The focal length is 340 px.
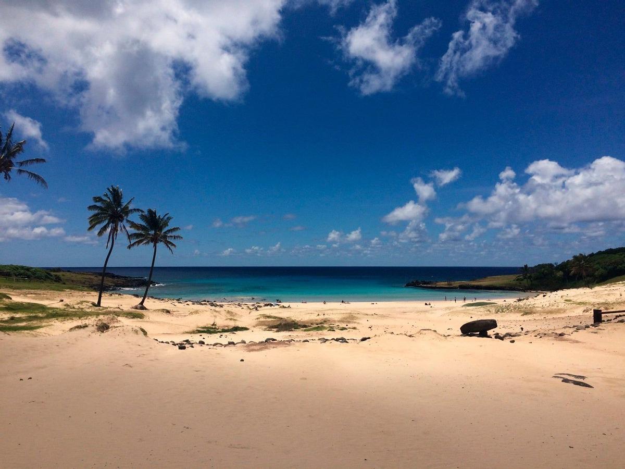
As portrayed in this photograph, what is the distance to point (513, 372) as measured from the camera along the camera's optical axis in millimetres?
12039

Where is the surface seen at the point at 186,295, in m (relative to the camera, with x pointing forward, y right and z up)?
(75.44, -27.87, -13.50)

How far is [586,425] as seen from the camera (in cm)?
811

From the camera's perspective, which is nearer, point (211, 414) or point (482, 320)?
point (211, 414)

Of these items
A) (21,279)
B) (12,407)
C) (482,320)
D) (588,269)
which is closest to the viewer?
(12,407)

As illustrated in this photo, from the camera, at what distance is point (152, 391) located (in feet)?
32.1

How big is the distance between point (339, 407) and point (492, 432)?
364 cm

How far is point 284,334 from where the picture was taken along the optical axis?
861 inches

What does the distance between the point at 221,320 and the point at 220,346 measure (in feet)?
50.0

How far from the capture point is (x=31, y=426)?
735cm

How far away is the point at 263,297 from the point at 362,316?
41069mm

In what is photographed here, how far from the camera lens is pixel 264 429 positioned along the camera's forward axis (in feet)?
25.6

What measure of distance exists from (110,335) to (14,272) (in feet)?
209

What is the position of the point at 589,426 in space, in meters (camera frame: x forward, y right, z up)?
(8.06, 6.53, -4.53)

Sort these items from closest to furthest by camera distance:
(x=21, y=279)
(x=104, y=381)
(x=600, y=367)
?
1. (x=104, y=381)
2. (x=600, y=367)
3. (x=21, y=279)

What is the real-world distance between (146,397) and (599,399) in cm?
1254

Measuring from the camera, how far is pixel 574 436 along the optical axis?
25.0 ft

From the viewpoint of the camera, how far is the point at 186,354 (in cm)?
1358

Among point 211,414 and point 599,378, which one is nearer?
point 211,414

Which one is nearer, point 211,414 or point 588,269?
point 211,414

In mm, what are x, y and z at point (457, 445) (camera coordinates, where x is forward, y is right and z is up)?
(7199, 3054, -4447)

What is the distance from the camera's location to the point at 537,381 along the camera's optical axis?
1102 centimetres

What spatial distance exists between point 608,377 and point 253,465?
11989mm
